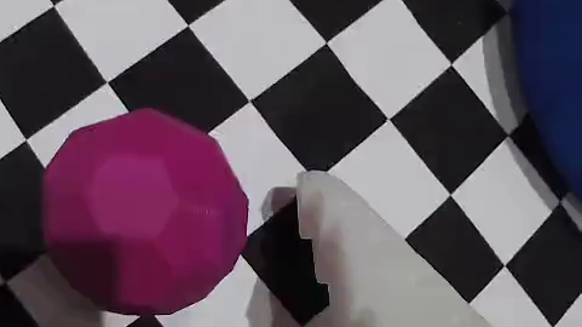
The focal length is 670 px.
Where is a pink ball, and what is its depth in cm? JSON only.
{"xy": [148, 208], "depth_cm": 9.2}
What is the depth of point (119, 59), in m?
0.131
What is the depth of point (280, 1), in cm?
13.9
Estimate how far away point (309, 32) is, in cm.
13.7
